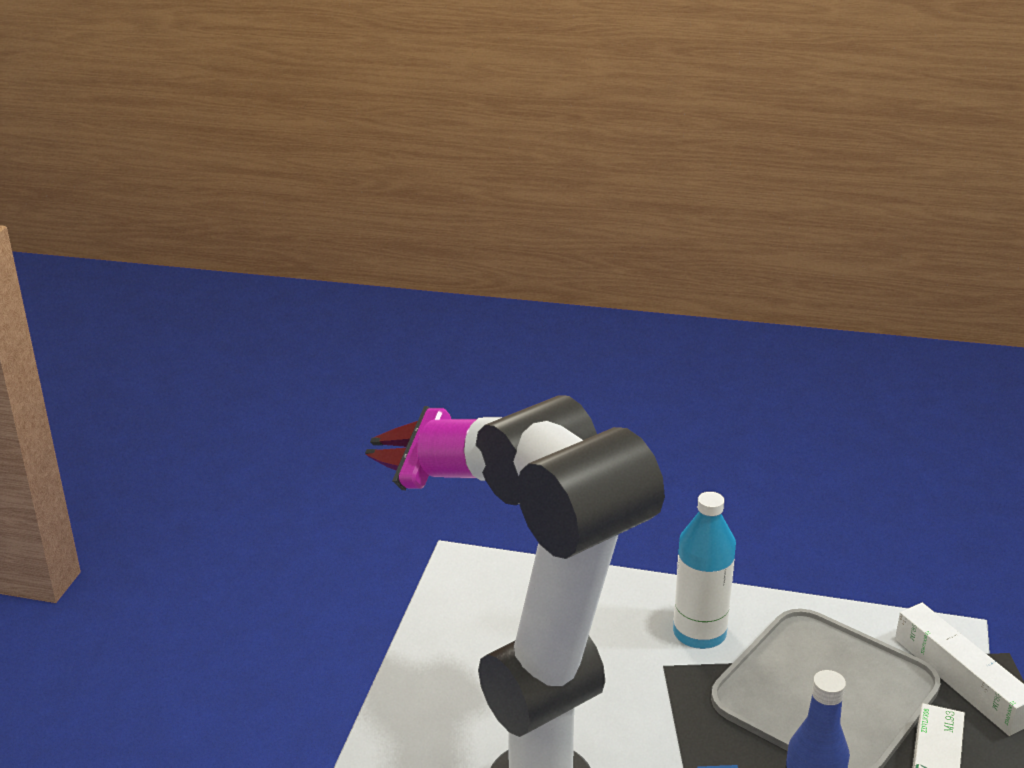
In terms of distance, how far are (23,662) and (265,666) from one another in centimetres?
49.3

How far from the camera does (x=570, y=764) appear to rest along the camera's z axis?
4.784 ft

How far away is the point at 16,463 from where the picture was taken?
2780mm

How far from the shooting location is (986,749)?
1.57 meters

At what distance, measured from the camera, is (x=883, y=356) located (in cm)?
383.8

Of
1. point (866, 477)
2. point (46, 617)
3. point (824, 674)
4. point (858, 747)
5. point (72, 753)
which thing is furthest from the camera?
point (866, 477)

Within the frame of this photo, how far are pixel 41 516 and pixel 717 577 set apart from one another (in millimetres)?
1714

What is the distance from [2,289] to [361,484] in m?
1.02

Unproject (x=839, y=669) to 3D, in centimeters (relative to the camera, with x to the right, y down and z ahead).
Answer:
(39.5, 34.4, 167.4)

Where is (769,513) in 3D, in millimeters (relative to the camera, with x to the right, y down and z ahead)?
(598, 301, 3227)

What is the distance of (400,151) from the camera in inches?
156.24

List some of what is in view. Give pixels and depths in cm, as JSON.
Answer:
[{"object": "box", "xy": [963, 667], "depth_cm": 162.2}, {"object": "tray", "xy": [789, 668], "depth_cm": 167.6}]

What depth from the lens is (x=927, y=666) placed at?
1.67 m

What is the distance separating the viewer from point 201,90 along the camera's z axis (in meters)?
4.00

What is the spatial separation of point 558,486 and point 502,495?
273 millimetres

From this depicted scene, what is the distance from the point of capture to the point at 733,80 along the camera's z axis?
3.66 metres

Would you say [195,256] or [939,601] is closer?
[939,601]

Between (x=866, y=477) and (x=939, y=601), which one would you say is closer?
(x=939, y=601)
